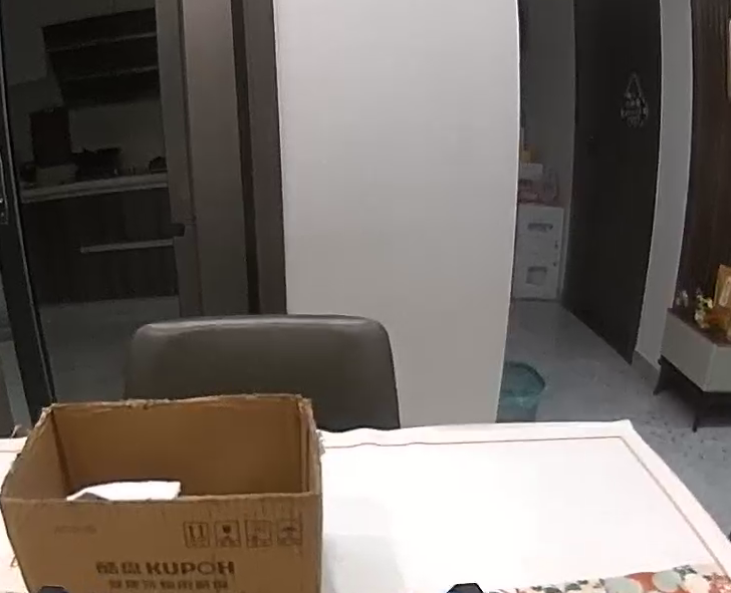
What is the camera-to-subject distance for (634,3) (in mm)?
2629

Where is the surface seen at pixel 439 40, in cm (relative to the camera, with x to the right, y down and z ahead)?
(19.4, -62.2, 140.6)

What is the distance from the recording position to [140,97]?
3367 millimetres

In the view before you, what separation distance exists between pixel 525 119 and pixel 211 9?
275.5 centimetres

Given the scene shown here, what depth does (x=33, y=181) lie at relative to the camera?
10.924 ft

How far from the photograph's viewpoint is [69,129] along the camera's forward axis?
3385mm

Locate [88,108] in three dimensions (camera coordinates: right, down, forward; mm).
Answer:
(-1582, -1199, 3353)

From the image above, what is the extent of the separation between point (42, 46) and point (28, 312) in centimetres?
235.5

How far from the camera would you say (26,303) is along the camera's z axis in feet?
5.081

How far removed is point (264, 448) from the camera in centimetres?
52.4

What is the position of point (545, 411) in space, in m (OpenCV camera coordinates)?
(0.728, 0.431, 2.379)

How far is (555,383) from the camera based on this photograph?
2.628 meters

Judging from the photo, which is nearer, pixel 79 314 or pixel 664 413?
pixel 664 413

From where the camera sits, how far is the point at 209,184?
1646 mm

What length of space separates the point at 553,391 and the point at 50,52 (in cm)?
322.1

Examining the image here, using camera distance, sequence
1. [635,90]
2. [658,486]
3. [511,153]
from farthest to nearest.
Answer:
[635,90] > [511,153] > [658,486]

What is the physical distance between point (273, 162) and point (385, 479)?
97.7cm

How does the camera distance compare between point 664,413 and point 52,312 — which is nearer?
point 664,413

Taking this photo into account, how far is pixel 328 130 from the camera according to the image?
1446mm

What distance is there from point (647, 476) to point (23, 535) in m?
0.671

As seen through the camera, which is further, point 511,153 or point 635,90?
point 635,90

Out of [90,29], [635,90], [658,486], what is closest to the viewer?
[658,486]

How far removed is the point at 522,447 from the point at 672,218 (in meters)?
2.228
